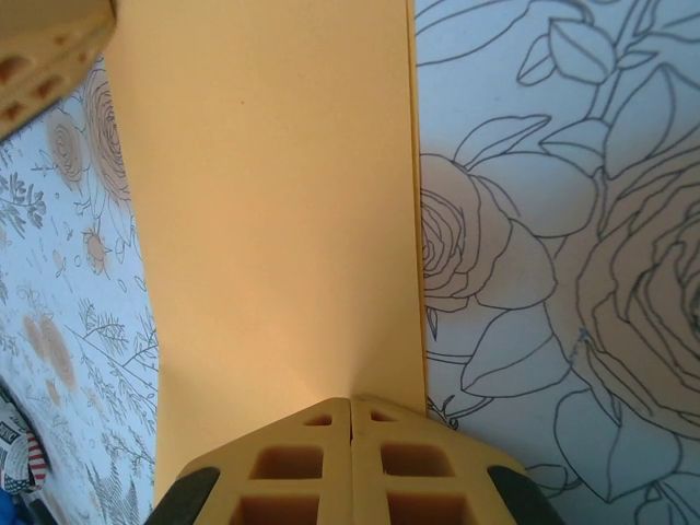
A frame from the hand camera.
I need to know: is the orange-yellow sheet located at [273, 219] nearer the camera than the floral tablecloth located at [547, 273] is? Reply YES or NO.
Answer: NO
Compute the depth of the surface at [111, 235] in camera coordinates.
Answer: 0.150 m
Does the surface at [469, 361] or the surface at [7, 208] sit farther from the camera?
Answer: The surface at [7, 208]
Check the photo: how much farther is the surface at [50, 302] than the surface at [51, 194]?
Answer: 0.046 m
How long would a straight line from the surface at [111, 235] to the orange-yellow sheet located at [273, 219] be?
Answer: 0.090 m
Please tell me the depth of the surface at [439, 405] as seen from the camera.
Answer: 0.079 m
